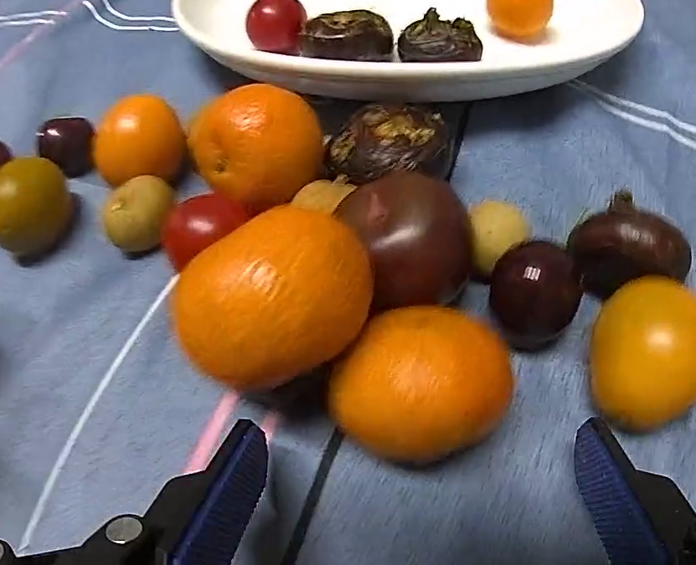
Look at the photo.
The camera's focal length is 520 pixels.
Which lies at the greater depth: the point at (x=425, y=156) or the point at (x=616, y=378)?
That's the point at (x=425, y=156).
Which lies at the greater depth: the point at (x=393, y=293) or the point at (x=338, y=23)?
That's the point at (x=338, y=23).
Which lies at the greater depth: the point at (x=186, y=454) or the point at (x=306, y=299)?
That's the point at (x=186, y=454).
